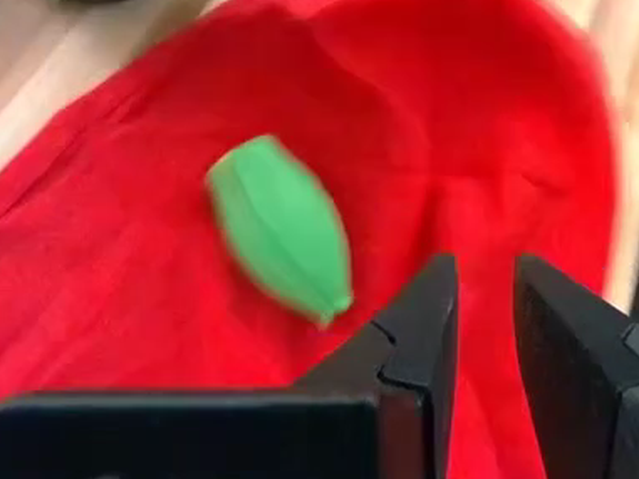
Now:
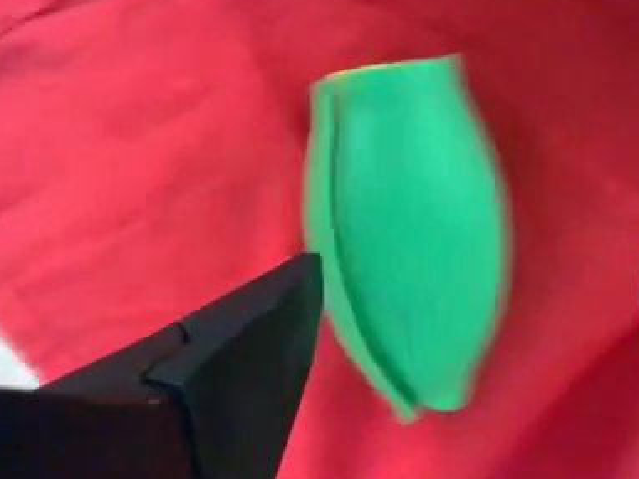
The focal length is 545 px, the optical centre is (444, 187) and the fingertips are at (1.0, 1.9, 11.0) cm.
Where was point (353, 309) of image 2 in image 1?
[289, 263]
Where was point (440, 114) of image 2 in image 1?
[277, 161]
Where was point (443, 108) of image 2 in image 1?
[278, 157]
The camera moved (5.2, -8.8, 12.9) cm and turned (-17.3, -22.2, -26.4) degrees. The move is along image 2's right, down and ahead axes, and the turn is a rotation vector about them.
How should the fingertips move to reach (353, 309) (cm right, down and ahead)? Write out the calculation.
Same point in image 1: (289, 263)
Lens distortion: small
Corrected for the turn = (289, 263) rotated by (17.3, 22.2, 26.4) degrees = (519, 73)
Parallax in y = 73 − 309 = -236 px
Pixels from centre = 73 − 187 = -114 px
Depth = (focal length × move down − pixels from centre × move ahead) / parallax = (545 × (-8.8) − (-114) × 12.9) / (-236) = (-4796 − (-1470.6)) / (-236) = -3325.4 / (-236) = 14.1 cm
Right of the camera = (x − centre x) × depth / focal length = (353 − 444) × 14.1 / 545 = -2.4 cm
Down from the camera = (y − centre y) × depth / focal length = (309 − 187) × 14.1 / 545 = 3.2 cm
From the fingertips = (right, down, depth) − fingertips = (-2.4, 3.2, 14.1) − (1.0, 1.9, 11.0) = (-3.4, 1.3, 3.1) cm
Between the fingers? no
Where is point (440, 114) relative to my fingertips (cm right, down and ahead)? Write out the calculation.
Same point in image 1: (277, 161)
Lens distortion: small
Corrected for the turn = (277, 161) rotated by (17.3, 22.2, 26.4) degrees = (553, -31)
Parallax in y = -31 − 114 = -145 px
Pixels from centre = -31 − 187 = -218 px
Depth = (focal length × move down − pixels from centre × move ahead) / parallax = (545 × (-8.8) − (-218) × 12.9) / (-145) = (-4796 − (-2812.2)) / (-145) = -1983.8 / (-145) = 13.7 cm
Right of the camera = (x − centre x) × depth / focal length = (440 − 444) × 13.7 / 545 = -0.1 cm
Down from the camera = (y − centre y) × depth / focal length = (114 − 187) × 13.7 / 545 = -1.8 cm
From the fingertips = (right, down, depth) − fingertips = (-0.1, -1.8, 13.7) − (1.0, 1.9, 11.0) = (-1.1, -3.7, 2.7) cm
Between the fingers? no
